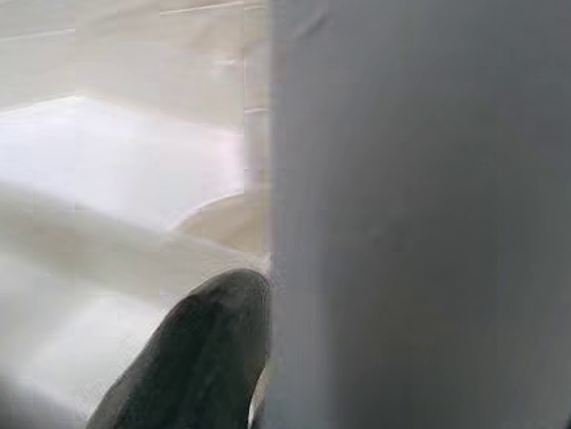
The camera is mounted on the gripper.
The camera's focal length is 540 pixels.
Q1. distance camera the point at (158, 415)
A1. 6.2cm

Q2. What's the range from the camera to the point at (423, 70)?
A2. 5.1cm

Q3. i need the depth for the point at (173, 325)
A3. 7.3cm

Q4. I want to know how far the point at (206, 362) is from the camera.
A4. 6.7cm

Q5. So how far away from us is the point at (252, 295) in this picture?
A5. 6.4cm

